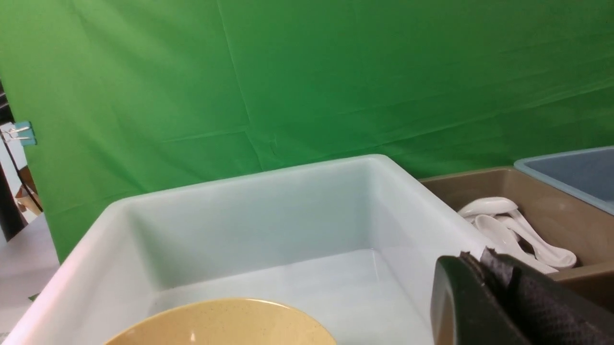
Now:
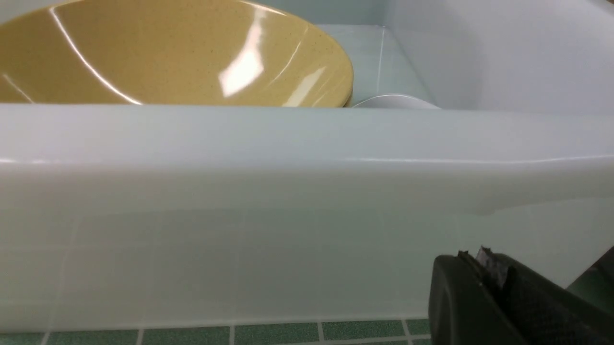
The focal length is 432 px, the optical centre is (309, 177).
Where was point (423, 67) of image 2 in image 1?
[415, 296]
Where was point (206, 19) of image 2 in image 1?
[219, 320]
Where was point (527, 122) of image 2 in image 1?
out of view
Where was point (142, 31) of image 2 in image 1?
out of view
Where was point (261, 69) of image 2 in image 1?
out of view
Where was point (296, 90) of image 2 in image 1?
out of view
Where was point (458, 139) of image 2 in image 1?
out of view
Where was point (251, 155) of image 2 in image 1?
out of view
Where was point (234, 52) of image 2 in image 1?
out of view
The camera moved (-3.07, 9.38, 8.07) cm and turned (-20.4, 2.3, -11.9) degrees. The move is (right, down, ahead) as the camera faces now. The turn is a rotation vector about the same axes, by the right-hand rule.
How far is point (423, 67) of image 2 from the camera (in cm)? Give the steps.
In image 1: (415, 296)
Lens distortion: small
Corrected for the turn = (415, 296) rotated by (20.4, -2.3, 11.9) degrees = (383, 156)
Disparity in y = 156 − 67 = 89 px
Pixels from centre = 156 − 177 = -21 px
Depth = (focal length × move down − pixels from centre × move ahead) / disparity = (432 × 9.38 − (-21) × 8.07) / 89 = (4052.16 − (-169.47)) / 89 = 4221.63 / 89 = 47.4 cm
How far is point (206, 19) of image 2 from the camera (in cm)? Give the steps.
In image 1: (219, 320)
Lens distortion: small
Corrected for the turn = (219, 320) rotated by (20.4, -2.3, 11.9) degrees = (194, 141)
Disparity in y = 141 − 19 = 122 px
Pixels from centre = 141 − 177 = -36 px
Depth = (focal length × move down − pixels from centre × move ahead) / disparity = (432 × 9.38 − (-36) × 8.07) / 122 = (4052.16 − (-290.52)) / 122 = 4342.68 / 122 = 35.6 cm
